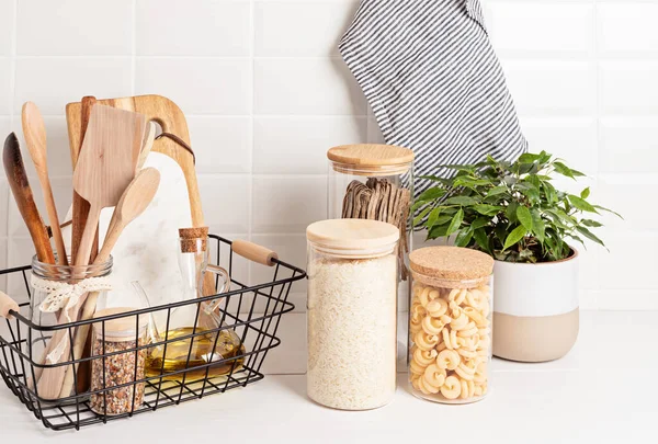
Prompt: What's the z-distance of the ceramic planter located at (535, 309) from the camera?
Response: 142 cm

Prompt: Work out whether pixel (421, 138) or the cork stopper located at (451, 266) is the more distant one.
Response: pixel (421, 138)

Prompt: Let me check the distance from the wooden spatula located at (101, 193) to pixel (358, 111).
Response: 44 cm

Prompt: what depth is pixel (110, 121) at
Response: 126 cm

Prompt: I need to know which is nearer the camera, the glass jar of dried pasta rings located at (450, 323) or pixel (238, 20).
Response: the glass jar of dried pasta rings located at (450, 323)

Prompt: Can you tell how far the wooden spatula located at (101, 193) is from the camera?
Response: 128 cm

